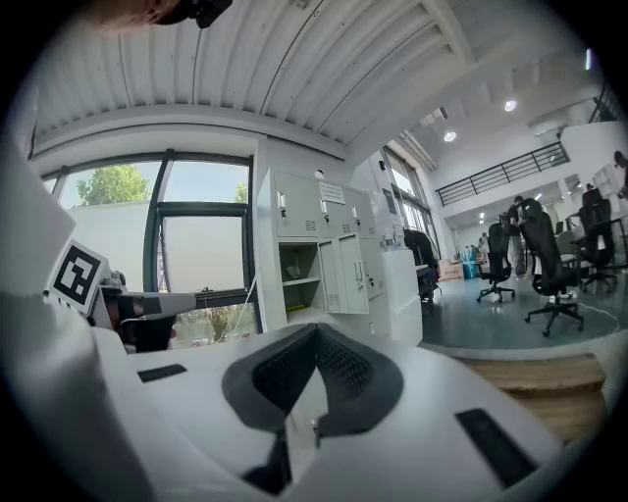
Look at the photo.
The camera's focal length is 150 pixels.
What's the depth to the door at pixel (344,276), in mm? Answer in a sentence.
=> In camera coordinates, the door at pixel (344,276) has a depth of 775 mm.
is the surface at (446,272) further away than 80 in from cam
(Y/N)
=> Y
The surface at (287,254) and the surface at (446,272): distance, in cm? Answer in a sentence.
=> From the surface at (287,254) to the surface at (446,272) it is 442.1 cm.
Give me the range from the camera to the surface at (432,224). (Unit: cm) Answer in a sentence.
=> From the lens, the surface at (432,224) is about 445.6 cm away.
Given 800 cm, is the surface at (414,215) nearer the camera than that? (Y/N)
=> Y
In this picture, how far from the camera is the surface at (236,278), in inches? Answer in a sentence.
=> The range from the camera to the surface at (236,278) is 53.4 in.
